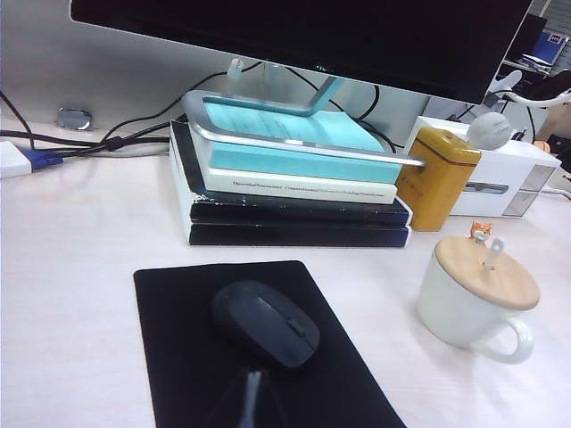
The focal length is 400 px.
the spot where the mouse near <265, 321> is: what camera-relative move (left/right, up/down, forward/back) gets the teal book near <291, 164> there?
Left 2.0 centimeters / down 14.6 centimeters / back 14.9 centimeters.
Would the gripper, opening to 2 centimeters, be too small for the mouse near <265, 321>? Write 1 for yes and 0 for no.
1
